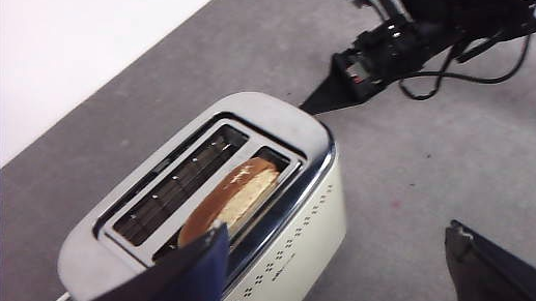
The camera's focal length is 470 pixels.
Need the left-right offset of the toaster @ (279,257) wrt the fingertips. Use inches. left 2.0
In the image seen by the wrist camera, must the arm shift upward or downward to aim at the toaster @ (279,257)? down
What's the camera depth reading for the toaster @ (279,257) (inches)? Just the number. 16.4
